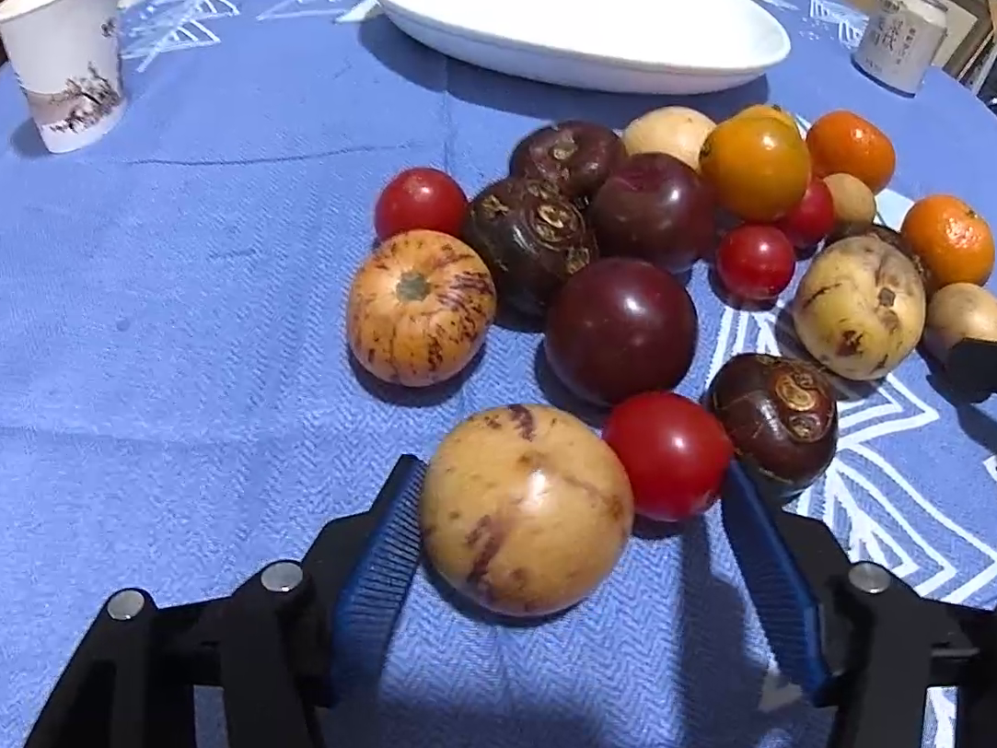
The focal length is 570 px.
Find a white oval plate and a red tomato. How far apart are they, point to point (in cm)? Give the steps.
White oval plate: pixel (554, 11), depth ≈ 33.0 cm
Red tomato: pixel (672, 448), depth ≈ 12.0 cm
Difference across the image ≈ 23.4 cm
Depth difference = 33.0 - 12.0 = 21.0 cm
Total distance = √(difference across the image² + depth difference²) = √(23.4² + 21.0²) = 31.4 cm
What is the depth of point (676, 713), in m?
0.100
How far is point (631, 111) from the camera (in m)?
0.259
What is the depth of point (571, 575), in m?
0.095
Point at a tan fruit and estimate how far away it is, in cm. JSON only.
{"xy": [861, 298], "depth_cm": 15.3}
